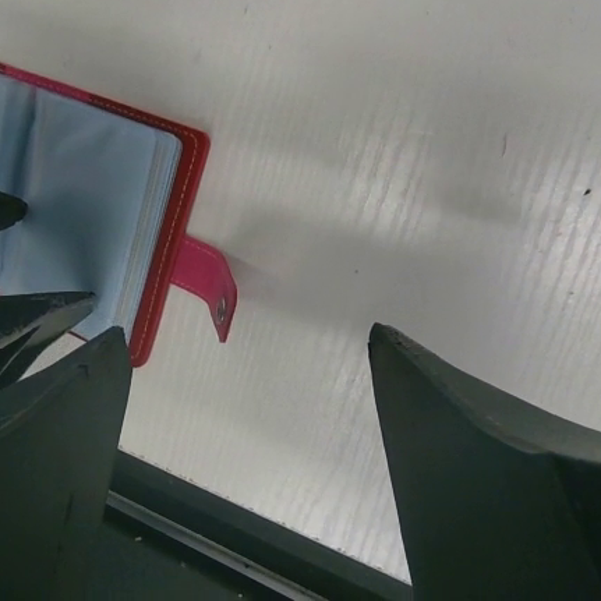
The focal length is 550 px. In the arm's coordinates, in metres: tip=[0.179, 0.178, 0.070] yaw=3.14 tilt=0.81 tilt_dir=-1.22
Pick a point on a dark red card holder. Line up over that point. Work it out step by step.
Dark red card holder: pixel (187, 262)
Spot straight below the gripper: (308, 299)
Offset right in the picture: about -0.049 m
Offset up in the picture: about 0.013 m
Picture right, in the arm's axes = (cos(yaw), sin(yaw)) = (cos(3.14), sin(3.14)) = (-1.000, 0.002)
Picture up, in the arm's axes = (-sin(yaw), cos(yaw)) = (-0.002, -1.000)
Move = offset right * picture right + offset up * picture up = -0.049 * (-1.000, 0.002) + 0.013 * (-0.002, -1.000) = (0.049, -0.013) m
Goal = tip + move = (0.179, 0.178) + (0.049, -0.013) = (0.228, 0.165) m
Length of the move = sqrt(0.049^2 + (-0.013)^2) = 0.051 m
Lined up before the move (within 0.02 m)? 0.051 >= 0.02, so no
